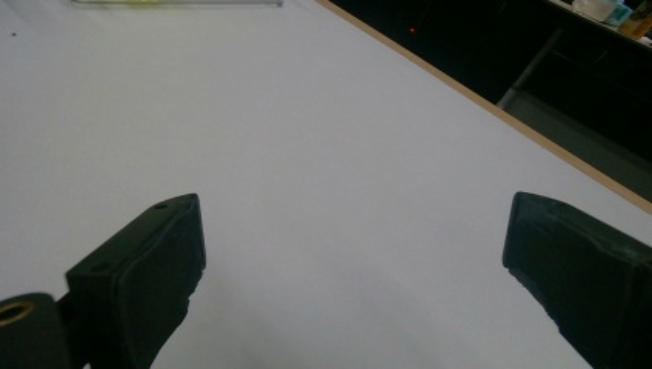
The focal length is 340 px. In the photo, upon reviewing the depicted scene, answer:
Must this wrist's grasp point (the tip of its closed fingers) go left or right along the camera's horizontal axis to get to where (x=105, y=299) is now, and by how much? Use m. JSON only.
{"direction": "left", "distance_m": 0.047}

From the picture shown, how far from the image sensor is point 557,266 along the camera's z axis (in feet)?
0.248

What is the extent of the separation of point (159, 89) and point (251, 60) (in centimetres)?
10.1

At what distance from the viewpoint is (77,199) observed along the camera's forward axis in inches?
6.32

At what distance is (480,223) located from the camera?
246 mm

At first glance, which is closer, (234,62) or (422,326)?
(422,326)

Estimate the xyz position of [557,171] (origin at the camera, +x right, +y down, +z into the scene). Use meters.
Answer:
(0.246, -0.014, 0.352)

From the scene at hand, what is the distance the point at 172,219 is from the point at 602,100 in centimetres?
175.5

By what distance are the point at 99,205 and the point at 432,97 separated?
34.4cm

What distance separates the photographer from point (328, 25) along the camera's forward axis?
1.488 feet

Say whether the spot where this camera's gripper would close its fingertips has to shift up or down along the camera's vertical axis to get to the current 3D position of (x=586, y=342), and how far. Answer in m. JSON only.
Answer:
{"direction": "down", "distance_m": 0.026}

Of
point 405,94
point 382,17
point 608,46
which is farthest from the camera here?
point 382,17

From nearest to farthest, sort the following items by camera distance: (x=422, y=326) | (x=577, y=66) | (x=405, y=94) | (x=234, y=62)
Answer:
(x=422, y=326) → (x=234, y=62) → (x=405, y=94) → (x=577, y=66)

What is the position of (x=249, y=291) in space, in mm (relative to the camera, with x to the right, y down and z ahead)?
(-35, 50, 155)

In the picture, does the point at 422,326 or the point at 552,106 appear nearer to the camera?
the point at 422,326

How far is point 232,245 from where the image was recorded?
16.9cm

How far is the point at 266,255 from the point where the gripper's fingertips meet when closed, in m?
0.076

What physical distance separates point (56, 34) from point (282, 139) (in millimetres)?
188

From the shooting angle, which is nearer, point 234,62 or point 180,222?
point 180,222

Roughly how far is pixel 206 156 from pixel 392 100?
213 millimetres

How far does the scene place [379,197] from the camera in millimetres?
230

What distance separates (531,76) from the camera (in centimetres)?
145.4

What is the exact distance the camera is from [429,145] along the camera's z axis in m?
0.306

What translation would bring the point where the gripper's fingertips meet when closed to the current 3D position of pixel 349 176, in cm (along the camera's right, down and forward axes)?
(0.8, -1.2, 12.6)

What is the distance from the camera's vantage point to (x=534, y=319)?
7.73 inches

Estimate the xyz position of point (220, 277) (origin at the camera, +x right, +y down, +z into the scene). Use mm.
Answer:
(-49, 43, 155)

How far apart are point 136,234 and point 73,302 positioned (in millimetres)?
16
